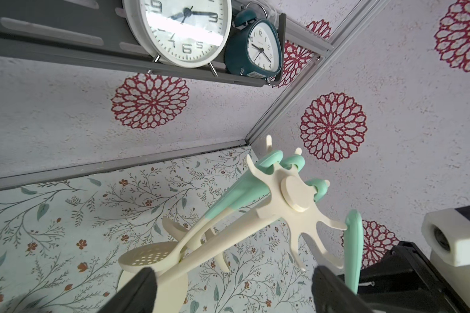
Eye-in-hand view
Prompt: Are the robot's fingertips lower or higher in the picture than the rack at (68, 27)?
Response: lower

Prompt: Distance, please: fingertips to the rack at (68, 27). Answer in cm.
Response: 23.8 cm

